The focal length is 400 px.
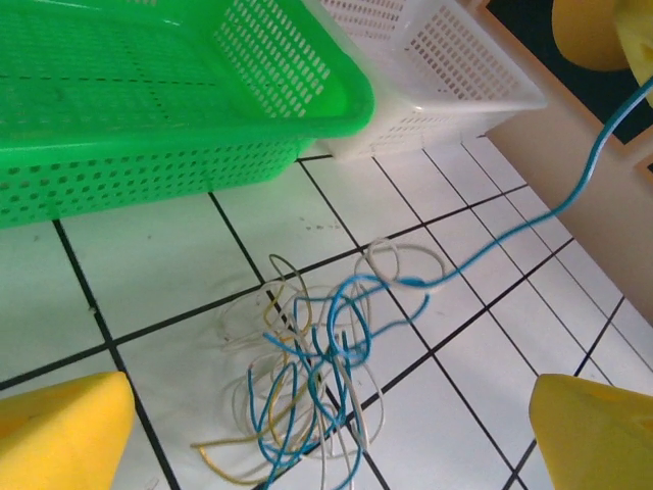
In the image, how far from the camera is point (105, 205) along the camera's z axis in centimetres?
23.2

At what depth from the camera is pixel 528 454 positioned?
301 mm

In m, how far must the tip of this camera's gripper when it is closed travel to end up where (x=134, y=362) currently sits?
0.153

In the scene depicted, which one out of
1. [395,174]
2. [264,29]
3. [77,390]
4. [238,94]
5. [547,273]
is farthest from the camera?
[547,273]

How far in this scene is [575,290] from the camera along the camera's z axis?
488 mm

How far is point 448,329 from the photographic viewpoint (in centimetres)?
33.7

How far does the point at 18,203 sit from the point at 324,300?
181 mm

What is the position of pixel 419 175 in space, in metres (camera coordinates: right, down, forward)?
(0.108, -0.082, 0.457)

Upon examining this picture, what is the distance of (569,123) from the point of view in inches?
23.72

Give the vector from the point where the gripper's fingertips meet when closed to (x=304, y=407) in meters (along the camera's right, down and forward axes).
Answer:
(-0.013, 0.061, 0.145)

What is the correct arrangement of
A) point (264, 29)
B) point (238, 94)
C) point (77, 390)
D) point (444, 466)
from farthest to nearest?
point (238, 94) > point (264, 29) > point (444, 466) > point (77, 390)

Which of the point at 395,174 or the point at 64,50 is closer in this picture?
the point at 64,50

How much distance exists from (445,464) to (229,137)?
24.2 centimetres

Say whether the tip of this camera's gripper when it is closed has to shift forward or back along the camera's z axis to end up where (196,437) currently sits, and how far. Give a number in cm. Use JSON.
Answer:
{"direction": "forward", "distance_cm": 10.8}

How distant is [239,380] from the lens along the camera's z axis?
22.9 centimetres

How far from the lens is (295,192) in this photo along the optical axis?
0.340m

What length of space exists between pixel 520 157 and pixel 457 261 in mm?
358

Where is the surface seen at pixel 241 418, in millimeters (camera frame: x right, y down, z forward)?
(-45, 93, 218)

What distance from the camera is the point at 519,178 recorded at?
23.53 inches

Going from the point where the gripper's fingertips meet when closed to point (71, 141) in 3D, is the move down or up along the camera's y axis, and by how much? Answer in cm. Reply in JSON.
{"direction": "up", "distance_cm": 7.3}

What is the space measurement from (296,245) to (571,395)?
240 mm

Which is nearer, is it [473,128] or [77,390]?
[77,390]

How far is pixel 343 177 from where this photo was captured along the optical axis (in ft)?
1.261

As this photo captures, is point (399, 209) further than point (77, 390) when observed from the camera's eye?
Yes

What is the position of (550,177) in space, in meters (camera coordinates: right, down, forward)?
(0.357, -0.111, 0.633)

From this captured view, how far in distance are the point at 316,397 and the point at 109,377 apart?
0.158m

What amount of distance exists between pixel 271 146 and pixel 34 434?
0.690ft
